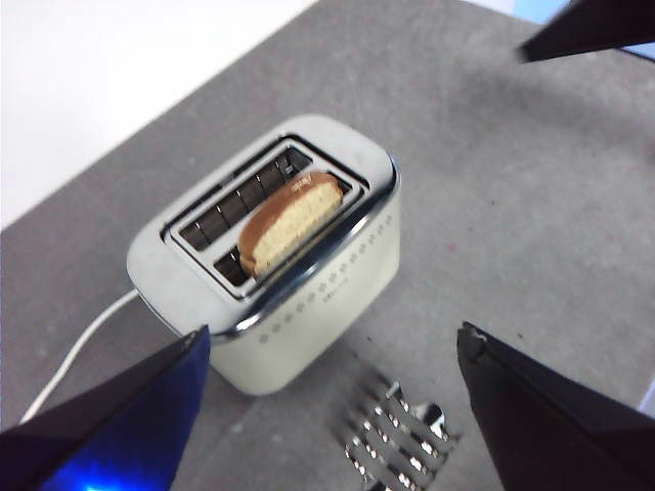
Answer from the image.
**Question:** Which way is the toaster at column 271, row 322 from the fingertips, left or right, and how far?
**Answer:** 0.05 meters to the left

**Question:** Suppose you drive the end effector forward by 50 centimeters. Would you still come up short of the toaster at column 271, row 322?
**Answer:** No

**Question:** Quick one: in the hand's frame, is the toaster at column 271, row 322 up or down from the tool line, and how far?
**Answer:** 0.12 meters down

